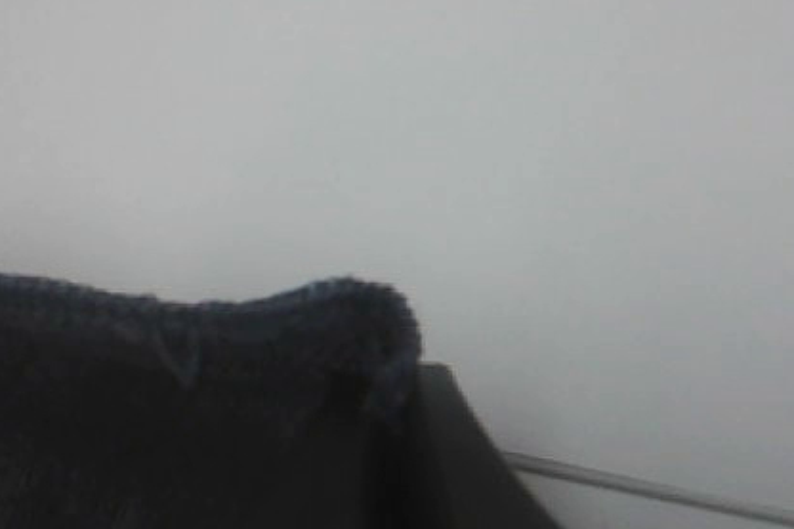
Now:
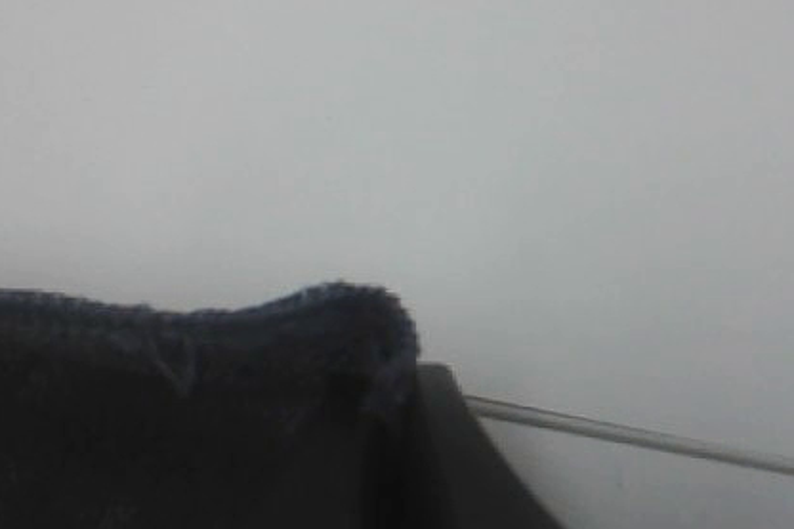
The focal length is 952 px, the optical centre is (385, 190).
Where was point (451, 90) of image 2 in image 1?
[450, 166]
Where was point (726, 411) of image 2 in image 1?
[694, 474]
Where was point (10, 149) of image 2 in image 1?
[48, 219]
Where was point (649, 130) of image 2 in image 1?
[632, 207]
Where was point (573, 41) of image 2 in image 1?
[564, 119]
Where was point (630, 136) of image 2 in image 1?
[614, 212]
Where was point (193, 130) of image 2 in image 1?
[214, 202]
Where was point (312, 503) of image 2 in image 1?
on the gripper
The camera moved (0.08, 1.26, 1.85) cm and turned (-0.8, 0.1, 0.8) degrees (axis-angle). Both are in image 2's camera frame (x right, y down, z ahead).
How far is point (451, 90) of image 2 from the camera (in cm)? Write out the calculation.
Match in image 1: (450, 166)
Lens distortion: small
Without the rotation = (450, 166) rotated by (0.8, -0.1, -0.8) degrees = (448, 152)
Disparity in y = 152 - 90 = 62 px
Pixels from centre = 152 - 190 = -38 px
Depth = (focal length * move down - pixels from centre * move ahead) / disparity = (952 * 1.26 - (-38) * 1.85) / 62 = (1199.52 - (-70.3)) / 62 = 1269.82 / 62 = 20.5 cm
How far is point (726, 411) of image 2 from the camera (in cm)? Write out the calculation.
Match in image 1: (694, 474)
Lens distortion: small
Without the rotation = (694, 474) rotated by (0.8, -0.1, -0.8) degrees = (695, 455)
Disparity in y = 455 - 411 = 44 px
Pixels from centre = 455 - 190 = 265 px
Depth = (focal length * move down - pixels from centre * move ahead) / disparity = (952 * 1.26 - 265 * 1.85) / 44 = (1199.52 - 490.25) / 44 = 709.27 / 44 = 16.1 cm
